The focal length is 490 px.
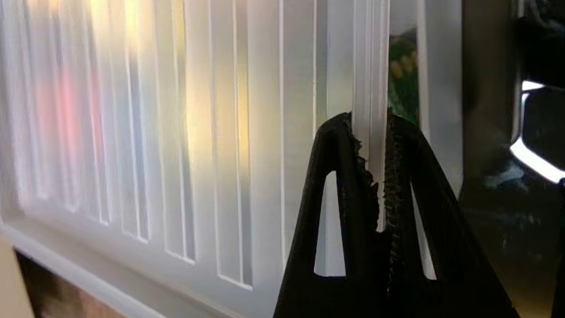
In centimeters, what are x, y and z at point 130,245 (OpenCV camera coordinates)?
(-8.2, 4.6, 27.0)

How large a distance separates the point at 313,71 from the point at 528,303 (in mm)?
165

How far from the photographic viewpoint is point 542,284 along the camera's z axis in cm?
22.8

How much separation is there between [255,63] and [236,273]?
0.312 ft

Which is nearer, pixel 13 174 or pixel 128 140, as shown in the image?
pixel 128 140

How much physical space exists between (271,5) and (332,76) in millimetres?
38

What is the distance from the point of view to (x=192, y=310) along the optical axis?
0.237m

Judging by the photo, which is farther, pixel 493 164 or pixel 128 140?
pixel 128 140

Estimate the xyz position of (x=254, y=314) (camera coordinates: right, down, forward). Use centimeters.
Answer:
(-1.2, 6.9, 21.8)

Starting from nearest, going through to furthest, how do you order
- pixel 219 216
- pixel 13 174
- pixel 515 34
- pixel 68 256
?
pixel 515 34 < pixel 219 216 < pixel 68 256 < pixel 13 174

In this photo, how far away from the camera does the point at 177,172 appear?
24.0 centimetres

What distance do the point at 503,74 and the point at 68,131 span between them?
0.772ft

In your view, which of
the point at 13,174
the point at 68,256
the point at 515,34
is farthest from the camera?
the point at 13,174

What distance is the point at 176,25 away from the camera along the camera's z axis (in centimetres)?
21.8

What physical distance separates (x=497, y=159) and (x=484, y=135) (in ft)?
0.043

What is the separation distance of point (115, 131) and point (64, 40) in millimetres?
59

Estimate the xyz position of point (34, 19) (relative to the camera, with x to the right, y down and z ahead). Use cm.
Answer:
(-13.8, -7.9, 28.0)

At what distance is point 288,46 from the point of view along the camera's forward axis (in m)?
0.185

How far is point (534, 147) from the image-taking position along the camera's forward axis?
0.209 m

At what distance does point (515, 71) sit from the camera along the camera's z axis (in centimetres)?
20.2

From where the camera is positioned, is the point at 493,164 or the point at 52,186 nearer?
the point at 493,164

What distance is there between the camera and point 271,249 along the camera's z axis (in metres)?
0.210

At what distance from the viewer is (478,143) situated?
0.222 meters
